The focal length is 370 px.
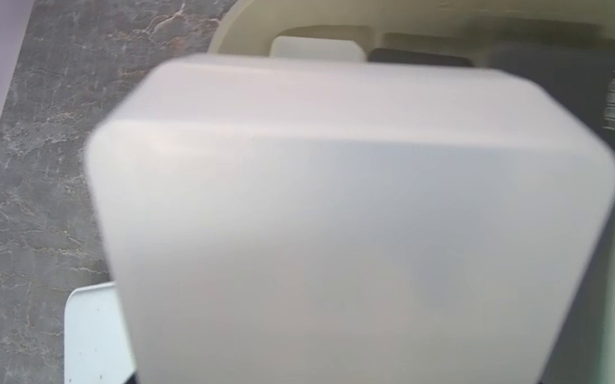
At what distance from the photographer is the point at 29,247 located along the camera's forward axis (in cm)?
37.6

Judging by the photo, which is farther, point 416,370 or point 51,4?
point 51,4

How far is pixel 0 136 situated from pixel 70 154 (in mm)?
106

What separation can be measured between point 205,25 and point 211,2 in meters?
0.020

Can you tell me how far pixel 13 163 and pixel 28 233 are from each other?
7.1cm

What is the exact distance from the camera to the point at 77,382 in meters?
0.304

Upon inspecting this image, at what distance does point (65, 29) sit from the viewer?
0.378m

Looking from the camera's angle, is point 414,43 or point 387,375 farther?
point 414,43

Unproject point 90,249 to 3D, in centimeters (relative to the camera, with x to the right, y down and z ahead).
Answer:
(-19.1, 4.5, 34.9)

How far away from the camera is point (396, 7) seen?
8.37 inches

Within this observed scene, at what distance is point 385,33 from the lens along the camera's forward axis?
241 mm

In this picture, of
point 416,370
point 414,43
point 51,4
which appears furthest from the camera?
point 51,4

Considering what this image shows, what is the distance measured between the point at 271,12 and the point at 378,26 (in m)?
0.071

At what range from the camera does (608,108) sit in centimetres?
15.9

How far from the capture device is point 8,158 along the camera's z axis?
1.298 feet

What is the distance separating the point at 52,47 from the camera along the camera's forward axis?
383 millimetres

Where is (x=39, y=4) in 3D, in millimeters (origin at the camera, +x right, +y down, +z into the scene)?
(-287, -189, 394)

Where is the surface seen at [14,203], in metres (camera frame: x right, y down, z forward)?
(-0.290, 0.008, 0.388)

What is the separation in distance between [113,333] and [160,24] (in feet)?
0.791

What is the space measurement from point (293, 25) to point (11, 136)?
0.339m

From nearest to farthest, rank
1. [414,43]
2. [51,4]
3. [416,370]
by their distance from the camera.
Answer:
[416,370] → [414,43] → [51,4]

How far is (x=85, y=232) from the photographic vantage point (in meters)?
0.352
